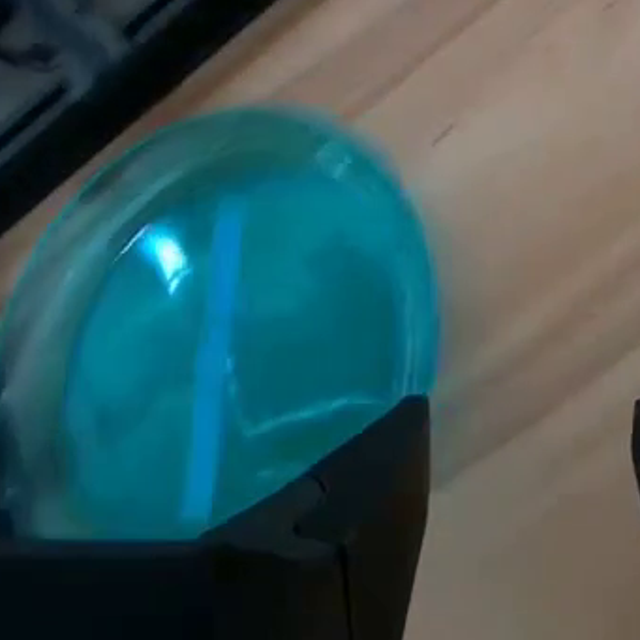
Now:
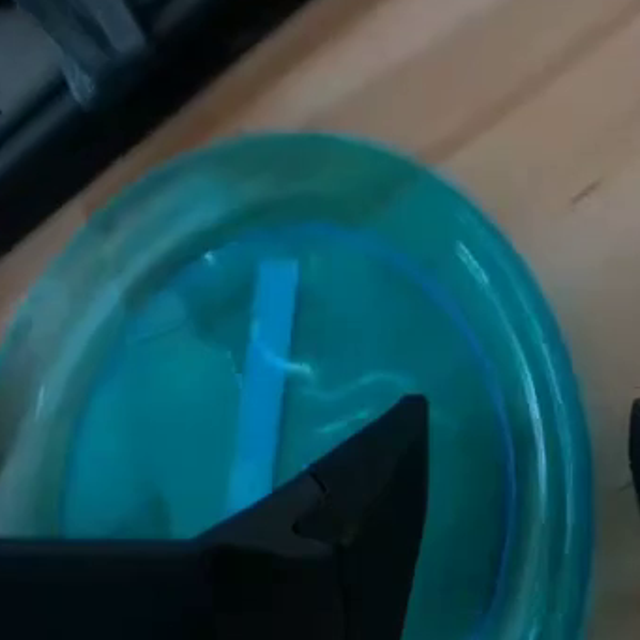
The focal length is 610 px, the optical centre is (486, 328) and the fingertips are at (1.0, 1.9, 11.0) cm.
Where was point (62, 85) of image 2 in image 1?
[60, 92]
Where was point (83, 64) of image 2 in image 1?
[83, 69]
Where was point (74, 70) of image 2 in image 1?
[75, 76]
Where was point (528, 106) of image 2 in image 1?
[406, 83]
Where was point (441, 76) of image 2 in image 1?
[348, 65]
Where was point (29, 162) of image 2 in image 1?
[37, 145]
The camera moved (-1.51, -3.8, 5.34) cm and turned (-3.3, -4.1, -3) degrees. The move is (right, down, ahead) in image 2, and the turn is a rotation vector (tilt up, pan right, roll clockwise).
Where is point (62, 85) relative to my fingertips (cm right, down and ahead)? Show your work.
Match in image 1: (60, 92)
Lens distortion: small
Without the rotation = (60, 92) rotated by (3.3, 4.1, 3) degrees = (126, 42)
Shift in x = 126 - 62 = 64 px
Pixels from centre = 126 - 486 = -360 px
Depth = (focal length * move right - pixels from centre * move ahead) / shift = (610 * (-1.51) - (-360) * 5.34) / 64 = (-921.1 - (-1922.4)) / 64 = 1001.3 / 64 = 15.6 cm
Right of the camera ~ -11.0 cm
Down from the camera ~ -6.3 cm
From the fingertips = (right, down, depth) - fingertips = (-11.0, -6.3, 15.6) - (1.0, 1.9, 11.0) = (-12.0, -8.2, 4.6) cm
Is that point where the fingertips would close? no
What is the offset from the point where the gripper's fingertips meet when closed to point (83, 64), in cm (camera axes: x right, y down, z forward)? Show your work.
Match in image 1: (83, 69)
Lens distortion: small
Without the rotation = (83, 69) rotated by (3.3, 4.1, 3) degrees = (148, 19)
Shift in x = 148 - 83 = 65 px
Pixels from centre = 148 - 486 = -338 px
Depth = (focal length * move right - pixels from centre * move ahead) / shift = (610 * (-1.51) - (-338) * 5.34) / 65 = (-921.1 - (-1804.92)) / 65 = 883.82 / 65 = 13.6 cm
Right of the camera = (x - centre x) * depth / focal length = (83 - 486) * 13.6 / 610 = -9.0 cm
Down from the camera = (y - centre y) * depth / focal length = (64 - 328) * 13.6 / 610 = -5.9 cm
From the fingertips = (right, down, depth) - fingertips = (-9.0, -5.9, 13.6) - (1.0, 1.9, 11.0) = (-10.0, -7.8, 2.6) cm
Is that point where the fingertips would close? no
